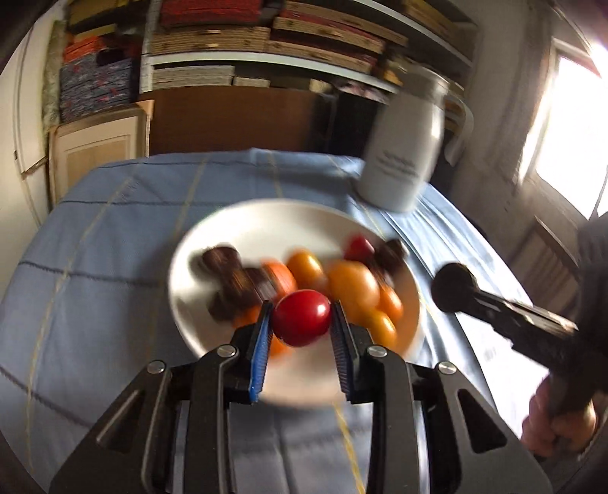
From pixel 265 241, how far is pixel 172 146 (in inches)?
38.04

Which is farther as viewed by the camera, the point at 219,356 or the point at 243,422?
the point at 243,422

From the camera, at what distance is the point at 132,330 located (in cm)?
17.0

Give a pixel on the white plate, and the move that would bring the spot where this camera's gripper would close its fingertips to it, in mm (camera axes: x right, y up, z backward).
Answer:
[274, 224], offset (-34, 68, -173)

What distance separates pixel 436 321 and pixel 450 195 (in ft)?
4.97

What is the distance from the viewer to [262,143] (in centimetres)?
104.1

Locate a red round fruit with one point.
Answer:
(302,323)

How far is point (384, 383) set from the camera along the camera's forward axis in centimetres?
6.2

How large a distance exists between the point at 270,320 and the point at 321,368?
0.325 feet

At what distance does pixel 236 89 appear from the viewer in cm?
85.1

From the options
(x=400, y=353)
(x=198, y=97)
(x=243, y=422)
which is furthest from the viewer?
(x=198, y=97)

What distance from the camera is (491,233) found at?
1.12 meters

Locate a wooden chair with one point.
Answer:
[547,258]

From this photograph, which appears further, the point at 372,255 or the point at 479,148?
the point at 479,148

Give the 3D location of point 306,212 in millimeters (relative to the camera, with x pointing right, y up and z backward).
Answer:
(9, 52, -318)

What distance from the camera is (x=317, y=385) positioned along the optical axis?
161mm

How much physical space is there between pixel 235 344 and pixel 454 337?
26.9cm

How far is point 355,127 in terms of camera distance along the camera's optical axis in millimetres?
1015

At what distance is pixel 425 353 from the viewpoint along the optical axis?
0.692 feet

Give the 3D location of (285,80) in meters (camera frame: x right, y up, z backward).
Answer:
(-0.077, 0.853, -0.950)
